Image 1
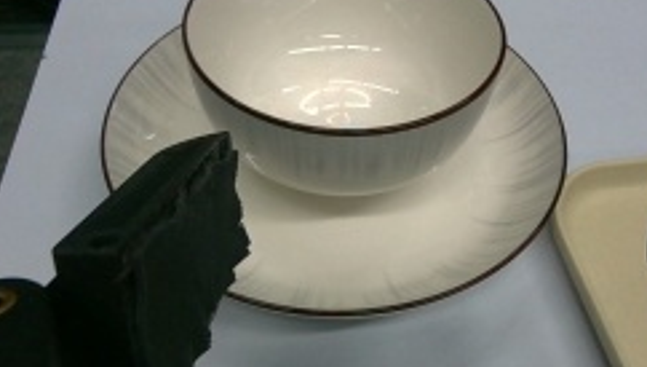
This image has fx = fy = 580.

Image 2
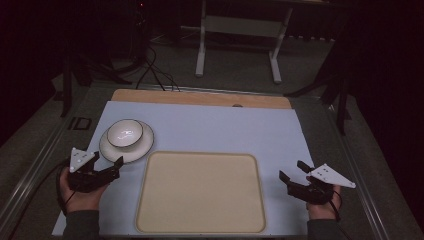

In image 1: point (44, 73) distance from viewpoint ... 298 millimetres
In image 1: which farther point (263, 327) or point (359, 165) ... point (263, 327)
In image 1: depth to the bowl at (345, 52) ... 263 millimetres
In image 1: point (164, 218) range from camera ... 76 millimetres
